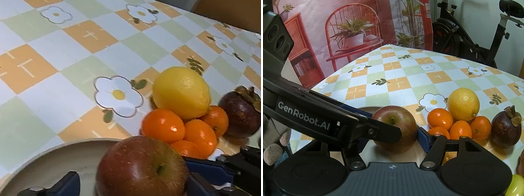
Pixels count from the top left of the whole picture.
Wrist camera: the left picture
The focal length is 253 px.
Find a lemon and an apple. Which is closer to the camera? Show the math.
Lemon: at (180, 91), depth ≈ 24.5 cm
Apple: at (142, 176), depth ≈ 14.4 cm
Comparison: 14.4 < 24.5
Answer: apple
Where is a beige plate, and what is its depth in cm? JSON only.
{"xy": [35, 162], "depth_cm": 15.4}
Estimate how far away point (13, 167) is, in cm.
17.9
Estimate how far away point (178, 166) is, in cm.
15.7
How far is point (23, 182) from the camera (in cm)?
14.5
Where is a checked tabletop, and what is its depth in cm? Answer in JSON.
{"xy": [2, 77], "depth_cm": 22.0}
